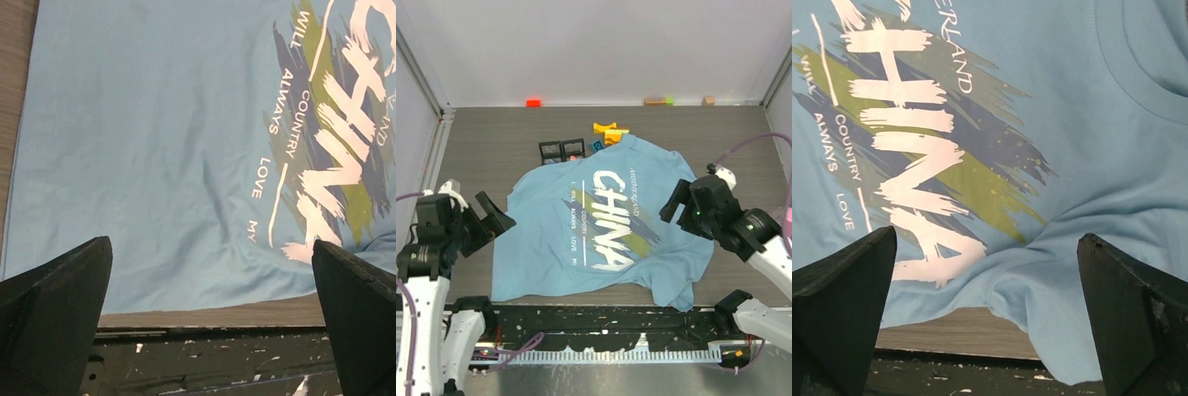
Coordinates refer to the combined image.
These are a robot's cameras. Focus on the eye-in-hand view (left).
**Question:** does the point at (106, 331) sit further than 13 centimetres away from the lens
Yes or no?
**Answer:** Yes.

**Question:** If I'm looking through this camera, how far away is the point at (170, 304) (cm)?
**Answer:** 35.2 centimetres.

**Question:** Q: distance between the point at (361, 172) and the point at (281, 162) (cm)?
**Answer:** 14.2 centimetres.

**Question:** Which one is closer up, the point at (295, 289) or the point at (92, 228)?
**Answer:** The point at (92, 228).

